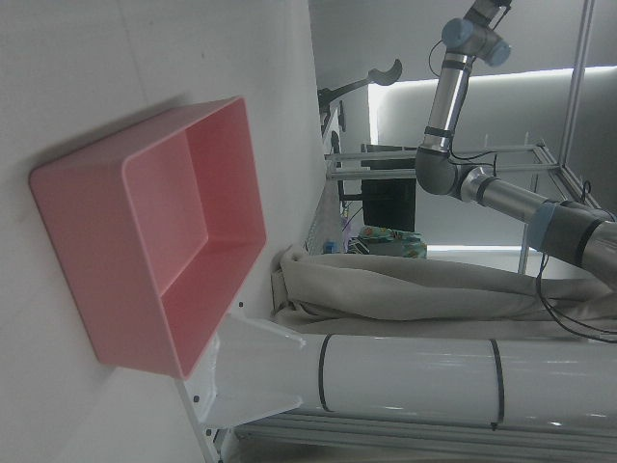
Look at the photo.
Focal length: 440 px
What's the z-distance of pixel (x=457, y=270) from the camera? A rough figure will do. about 111cm
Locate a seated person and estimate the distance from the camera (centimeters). not in frame
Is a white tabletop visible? yes
